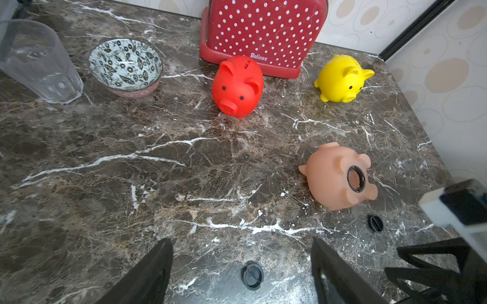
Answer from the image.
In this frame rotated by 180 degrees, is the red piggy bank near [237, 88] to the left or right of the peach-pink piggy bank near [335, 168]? Right.
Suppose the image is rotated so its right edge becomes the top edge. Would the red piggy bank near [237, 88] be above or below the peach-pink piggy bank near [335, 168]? Below.
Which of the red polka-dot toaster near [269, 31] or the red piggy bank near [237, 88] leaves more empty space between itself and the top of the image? The red piggy bank.
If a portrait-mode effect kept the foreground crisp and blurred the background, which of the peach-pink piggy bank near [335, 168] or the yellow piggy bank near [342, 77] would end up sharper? The peach-pink piggy bank.
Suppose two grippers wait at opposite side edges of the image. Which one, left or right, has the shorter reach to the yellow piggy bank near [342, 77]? Right.
